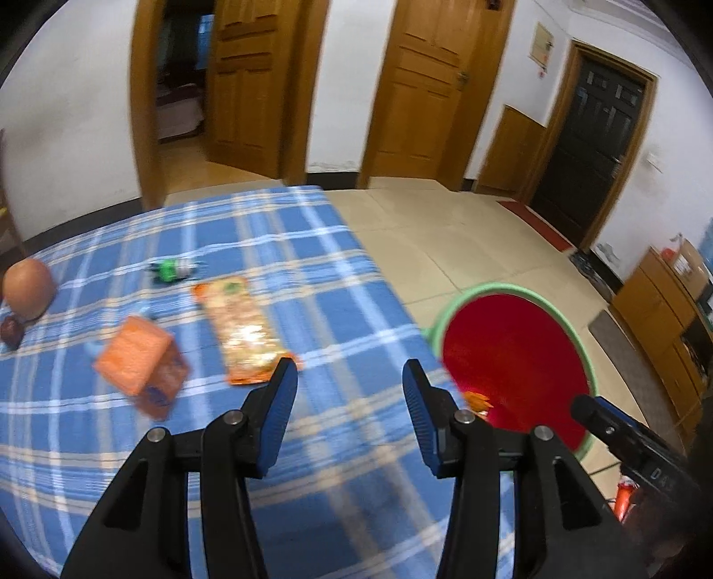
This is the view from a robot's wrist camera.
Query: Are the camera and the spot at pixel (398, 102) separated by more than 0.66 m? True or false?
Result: true
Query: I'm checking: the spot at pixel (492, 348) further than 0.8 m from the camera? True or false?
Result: false
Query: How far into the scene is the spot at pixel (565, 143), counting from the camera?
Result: 1.78 m
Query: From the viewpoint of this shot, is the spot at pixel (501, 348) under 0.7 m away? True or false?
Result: true
